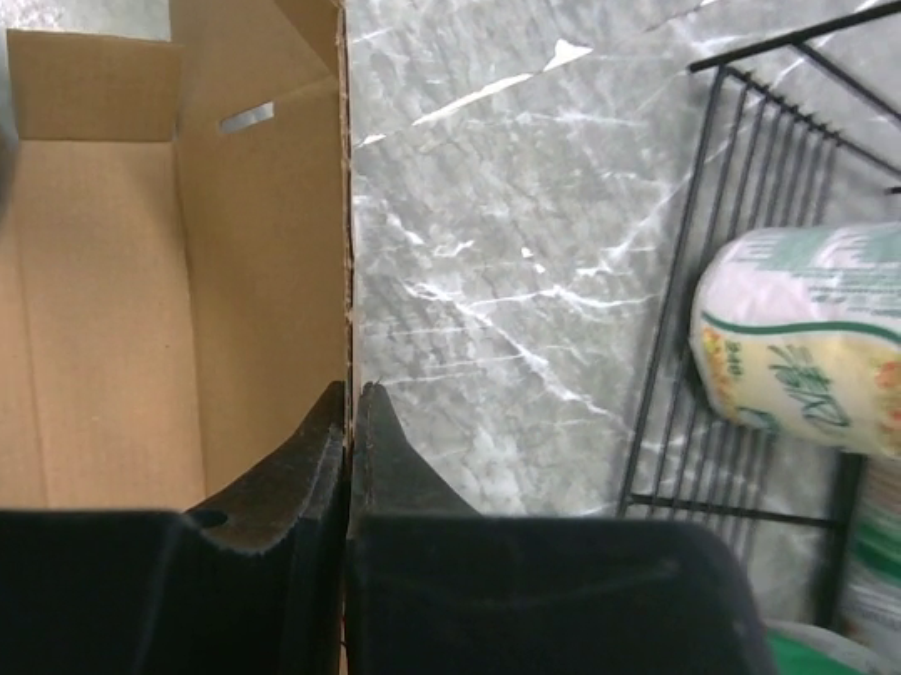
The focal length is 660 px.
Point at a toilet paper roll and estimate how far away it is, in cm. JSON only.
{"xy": [794, 329], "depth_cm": 26.7}
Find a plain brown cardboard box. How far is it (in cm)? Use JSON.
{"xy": [107, 336], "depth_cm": 21.0}
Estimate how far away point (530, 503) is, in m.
0.30
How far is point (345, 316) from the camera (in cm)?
14.3
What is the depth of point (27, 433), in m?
0.20
